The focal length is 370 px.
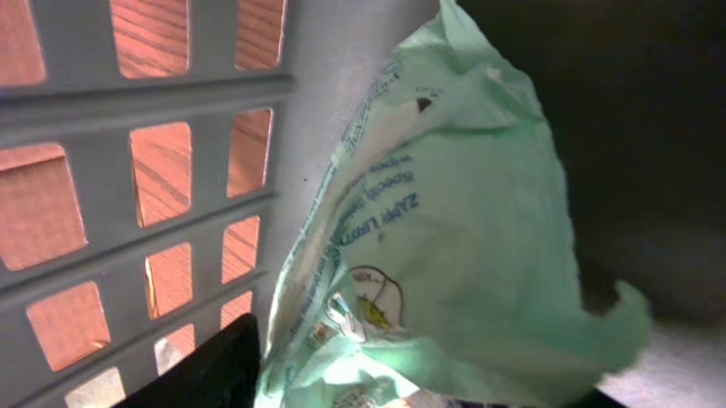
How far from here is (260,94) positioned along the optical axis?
0.088 meters

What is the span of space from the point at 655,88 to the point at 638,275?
3.9 cm

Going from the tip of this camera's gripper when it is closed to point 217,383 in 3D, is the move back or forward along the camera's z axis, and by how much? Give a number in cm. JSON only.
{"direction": "back", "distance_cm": 2.1}

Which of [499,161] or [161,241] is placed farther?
[161,241]

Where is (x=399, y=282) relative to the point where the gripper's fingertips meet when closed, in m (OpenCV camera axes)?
(0.007, -0.021, -0.034)

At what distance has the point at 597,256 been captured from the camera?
8.1 centimetres

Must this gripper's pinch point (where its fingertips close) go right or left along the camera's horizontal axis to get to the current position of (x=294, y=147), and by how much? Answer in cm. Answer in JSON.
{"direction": "left", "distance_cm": 1.9}

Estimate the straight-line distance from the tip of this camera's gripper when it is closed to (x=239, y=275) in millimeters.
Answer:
52

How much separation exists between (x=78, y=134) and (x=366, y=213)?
0.168ft

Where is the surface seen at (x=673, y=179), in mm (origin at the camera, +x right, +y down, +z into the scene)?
(58, -5, 69)

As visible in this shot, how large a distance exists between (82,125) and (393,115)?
5.3 centimetres

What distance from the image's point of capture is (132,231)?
0.081 m

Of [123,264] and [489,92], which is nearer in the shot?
[489,92]

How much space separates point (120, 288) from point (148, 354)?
1.29 inches

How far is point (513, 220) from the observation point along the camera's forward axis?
6.2 centimetres

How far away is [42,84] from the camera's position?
0.180 feet

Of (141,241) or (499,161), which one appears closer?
(499,161)

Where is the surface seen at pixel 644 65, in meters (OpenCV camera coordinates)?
(0.050, -0.025, 0.065)

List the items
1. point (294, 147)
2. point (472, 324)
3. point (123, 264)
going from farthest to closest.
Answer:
point (294, 147) → point (123, 264) → point (472, 324)

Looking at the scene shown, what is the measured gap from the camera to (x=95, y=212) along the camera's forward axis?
7.2 centimetres

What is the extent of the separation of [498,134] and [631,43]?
0.030 metres

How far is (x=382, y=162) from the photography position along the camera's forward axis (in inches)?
2.47

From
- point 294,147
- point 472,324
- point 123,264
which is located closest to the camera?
point 472,324

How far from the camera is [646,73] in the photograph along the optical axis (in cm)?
6.5

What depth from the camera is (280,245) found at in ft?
0.418

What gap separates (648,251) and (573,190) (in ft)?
0.063

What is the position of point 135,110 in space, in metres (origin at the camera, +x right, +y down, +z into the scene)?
(-0.042, -0.017, 0.067)
